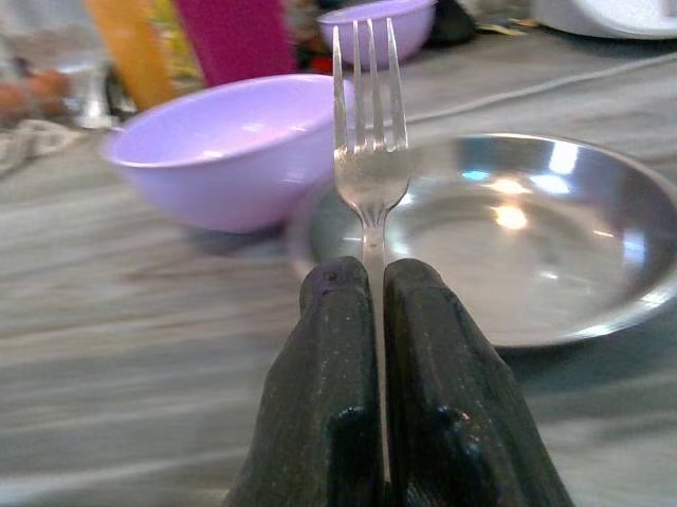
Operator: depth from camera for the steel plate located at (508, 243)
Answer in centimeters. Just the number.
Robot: 20.2
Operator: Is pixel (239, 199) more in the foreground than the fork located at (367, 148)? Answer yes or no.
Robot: no
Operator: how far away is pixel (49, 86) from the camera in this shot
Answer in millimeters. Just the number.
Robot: 621
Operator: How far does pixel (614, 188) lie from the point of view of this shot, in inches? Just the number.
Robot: 7.5
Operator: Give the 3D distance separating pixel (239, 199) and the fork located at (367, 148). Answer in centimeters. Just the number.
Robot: 9.2
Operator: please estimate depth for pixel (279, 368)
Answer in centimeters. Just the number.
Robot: 6.5
